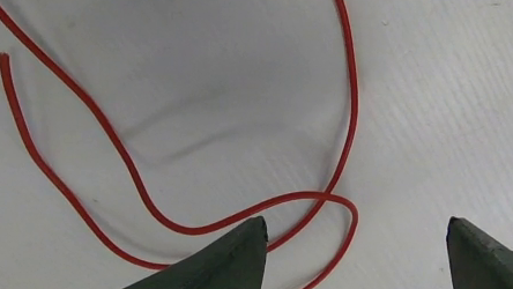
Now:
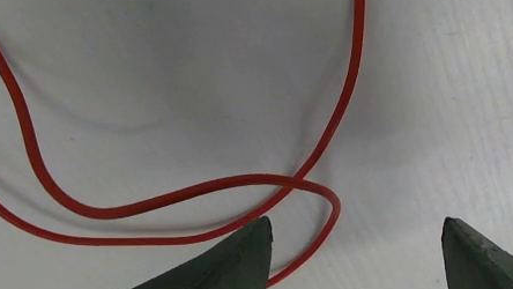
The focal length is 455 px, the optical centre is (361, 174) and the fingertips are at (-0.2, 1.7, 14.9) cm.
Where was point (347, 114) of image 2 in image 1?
[355, 139]
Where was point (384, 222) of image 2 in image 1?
[393, 225]
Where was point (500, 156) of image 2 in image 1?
[470, 162]
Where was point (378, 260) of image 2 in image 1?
[393, 258]
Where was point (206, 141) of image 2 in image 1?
[262, 169]
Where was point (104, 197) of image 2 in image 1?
[194, 217]
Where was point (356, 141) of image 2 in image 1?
[365, 162]
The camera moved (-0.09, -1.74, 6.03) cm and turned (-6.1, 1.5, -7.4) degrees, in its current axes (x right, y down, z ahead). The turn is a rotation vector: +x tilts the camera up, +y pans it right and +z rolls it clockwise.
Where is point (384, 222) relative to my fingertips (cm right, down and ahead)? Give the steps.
Match in image 1: (393, 225)
Lens distortion: small
Without the rotation = (393, 225) rotated by (6.1, -1.5, 7.4) degrees = (377, 179)
Shift in y = 179 − 222 = -43 px
Pixels from centre = 179 − 174 = 5 px
Depth = (focal length × move down − pixels from centre × move ahead) ÷ shift = (455 × (-1.74) − 5 × 6.03) ÷ (-43) = (-791.7 − 30.15) ÷ (-43) = -821.85 ÷ (-43) = 19.1 cm
Right of the camera = (x − centre x) × depth ÷ focal length = (384 − 361) × 19.1 ÷ 455 = 1.0 cm
Down from the camera = (y − centre y) × depth ÷ focal length = (222 − 174) × 19.1 ÷ 455 = 2.0 cm
Offset = (right, down, depth) − fingertips = (1.0, 2.0, 19.1) − (-0.2, 1.7, 14.9) = (1.2, 0.3, 4.2) cm
Between the fingers? no
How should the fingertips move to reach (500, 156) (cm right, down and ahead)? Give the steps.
Match in image 1: (470, 162)
Lens distortion: small
Without the rotation = (470, 162) rotated by (6.1, -1.5, 7.4) degrees = (462, 127)
Shift in x = 462 − 500 = -38 px
Pixels from centre = 462 − 361 = 101 px
Depth = (focal length × move right − pixels from centre × move ahead) ÷ shift = (455 × (-0.09) − 101 × 6.03) ÷ (-38) = (-40.95 − 609.03) ÷ (-38) = -649.98 ÷ (-38) = 17.1 cm
Right of the camera = (x − centre x) × depth ÷ focal length = (500 − 361) × 17.1 ÷ 455 = 5.2 cm
Down from the camera = (y − centre y) × depth ÷ focal length = (156 − 174) × 17.1 ÷ 455 = -0.7 cm
Offset = (right, down, depth) − fingertips = (5.2, -0.7, 17.1) − (-0.2, 1.7, 14.9) = (5.4, -2.4, 2.2) cm
Between the fingers? no
